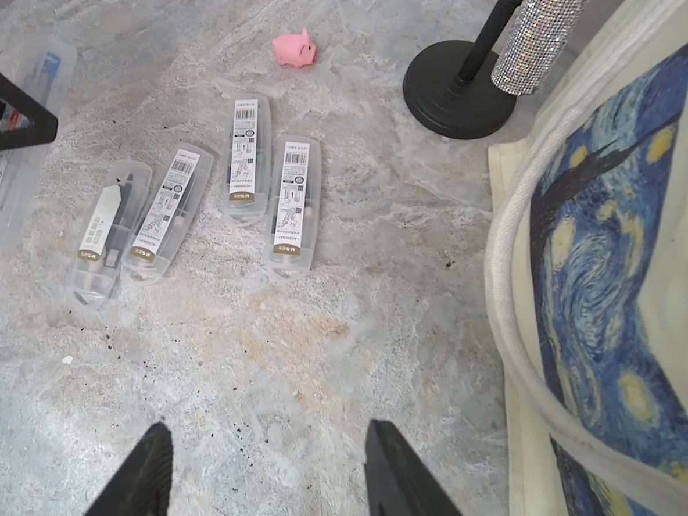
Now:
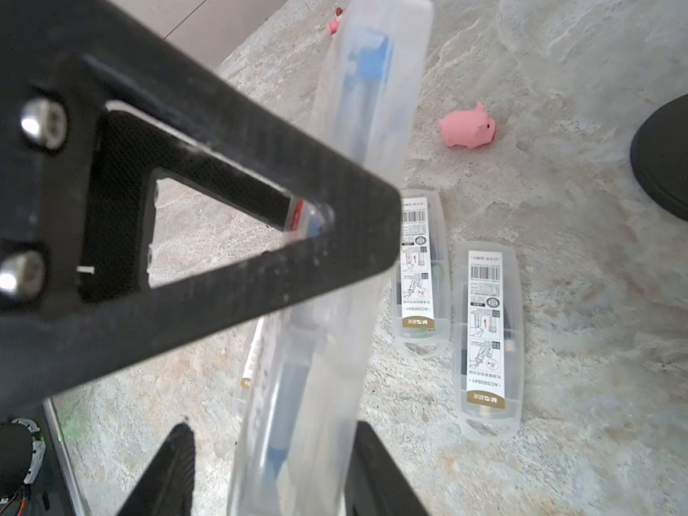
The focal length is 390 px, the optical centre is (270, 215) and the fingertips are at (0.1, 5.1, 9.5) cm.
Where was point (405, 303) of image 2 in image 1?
[233, 181]
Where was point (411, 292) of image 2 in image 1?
[238, 173]
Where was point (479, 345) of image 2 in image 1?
[286, 211]
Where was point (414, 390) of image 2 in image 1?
[235, 253]
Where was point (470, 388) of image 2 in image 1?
[276, 242]
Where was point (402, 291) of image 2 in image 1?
[232, 173]
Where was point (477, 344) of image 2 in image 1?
[284, 210]
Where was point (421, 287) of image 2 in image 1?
[246, 169]
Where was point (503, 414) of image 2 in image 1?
[299, 260]
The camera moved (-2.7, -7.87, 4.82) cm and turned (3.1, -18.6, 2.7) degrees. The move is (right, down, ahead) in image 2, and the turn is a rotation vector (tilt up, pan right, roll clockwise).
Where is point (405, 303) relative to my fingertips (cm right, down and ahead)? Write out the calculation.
Match in image 1: (233, 181)
Lens distortion: small, but non-square pixels can throw off triangulation
Depth ≈ 33.1 cm
Right of the camera ≈ 11.4 cm
Down from the camera ≈ 6.9 cm
Offset = (right, down, depth) − fingertips = (11.4, 6.9, 33.1) − (0.1, 5.1, 9.5) = (11.3, 1.8, 23.6) cm
Between the fingers? no
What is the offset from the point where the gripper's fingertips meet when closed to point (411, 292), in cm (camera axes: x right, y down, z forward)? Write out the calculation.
Match in image 1: (238, 173)
Lens distortion: small, but non-square pixels can throw off triangulation
Depth ≈ 33.3 cm
Right of the camera ≈ 12.0 cm
Down from the camera ≈ 6.1 cm
Offset = (right, down, depth) − fingertips = (12.0, 6.1, 33.3) − (0.1, 5.1, 9.5) = (11.9, 1.0, 23.8) cm
Between the fingers? no
